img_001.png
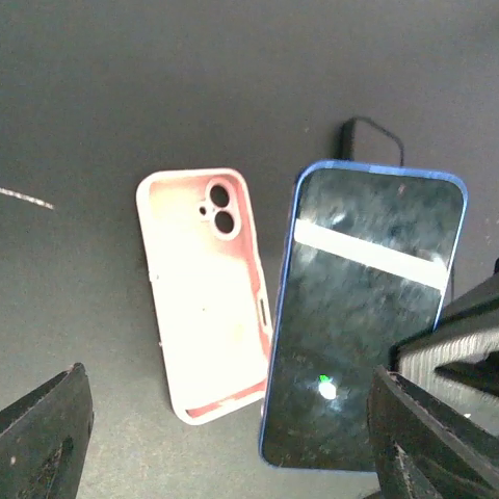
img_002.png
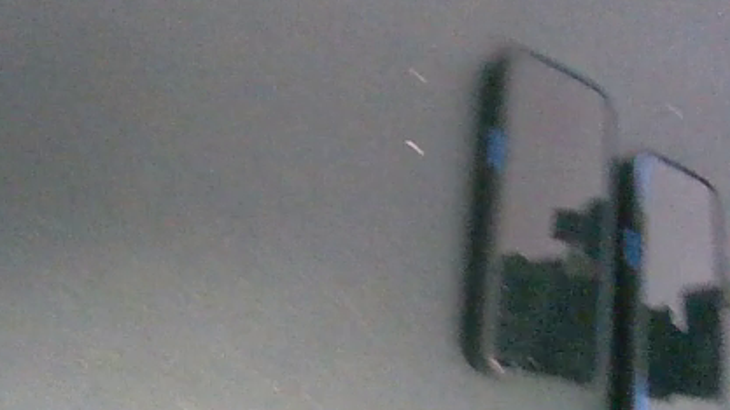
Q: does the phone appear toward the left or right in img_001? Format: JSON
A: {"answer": "right"}
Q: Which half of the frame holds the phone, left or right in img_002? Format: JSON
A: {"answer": "right"}
